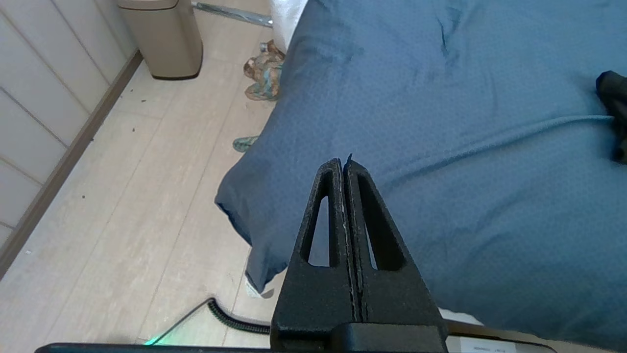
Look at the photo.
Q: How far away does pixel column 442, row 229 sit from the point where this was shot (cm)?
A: 36.1
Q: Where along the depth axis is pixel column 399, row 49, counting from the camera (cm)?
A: 41.5
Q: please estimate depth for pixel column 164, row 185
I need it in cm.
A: 102.0
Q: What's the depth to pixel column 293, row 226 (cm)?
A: 38.7
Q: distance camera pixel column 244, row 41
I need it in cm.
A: 127.1
